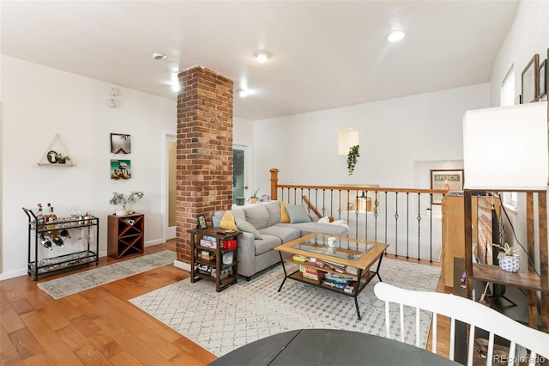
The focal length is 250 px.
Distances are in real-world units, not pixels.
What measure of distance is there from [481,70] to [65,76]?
18.8 feet

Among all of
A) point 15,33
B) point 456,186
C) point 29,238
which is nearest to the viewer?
point 15,33

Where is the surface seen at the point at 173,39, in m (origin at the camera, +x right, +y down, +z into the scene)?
(-1.05, -1.49, 2.65)

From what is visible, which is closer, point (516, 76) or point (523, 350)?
point (523, 350)

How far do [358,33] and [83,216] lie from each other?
162 inches

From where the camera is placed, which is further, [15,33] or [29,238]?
[29,238]

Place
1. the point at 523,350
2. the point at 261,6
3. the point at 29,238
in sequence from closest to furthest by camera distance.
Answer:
the point at 523,350 → the point at 261,6 → the point at 29,238

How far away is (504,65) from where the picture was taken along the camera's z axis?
271cm

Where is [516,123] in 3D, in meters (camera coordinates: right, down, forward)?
(0.98, -0.24, 1.02)

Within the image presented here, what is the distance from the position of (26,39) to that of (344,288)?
4144mm

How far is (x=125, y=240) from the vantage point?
13.1ft

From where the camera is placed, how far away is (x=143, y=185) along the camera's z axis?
4.45m

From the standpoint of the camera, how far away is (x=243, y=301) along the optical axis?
2.54 meters

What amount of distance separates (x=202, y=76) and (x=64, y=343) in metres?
3.01

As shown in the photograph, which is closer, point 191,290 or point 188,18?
point 188,18

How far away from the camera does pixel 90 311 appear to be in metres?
2.34

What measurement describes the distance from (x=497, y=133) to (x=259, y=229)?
322 centimetres

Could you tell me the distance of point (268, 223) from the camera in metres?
4.16

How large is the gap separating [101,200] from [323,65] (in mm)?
3819

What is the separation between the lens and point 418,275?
3.21 meters

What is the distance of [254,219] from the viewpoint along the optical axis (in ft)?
12.7

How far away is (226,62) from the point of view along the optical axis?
3172 millimetres

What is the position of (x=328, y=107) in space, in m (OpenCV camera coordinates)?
(1.15, -1.60, 5.43)
